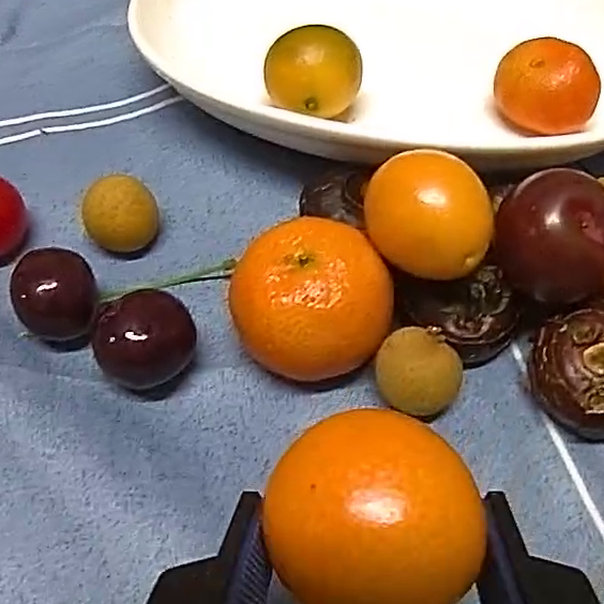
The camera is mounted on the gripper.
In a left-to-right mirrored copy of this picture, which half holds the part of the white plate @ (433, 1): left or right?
left
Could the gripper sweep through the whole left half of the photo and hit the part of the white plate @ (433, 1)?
no
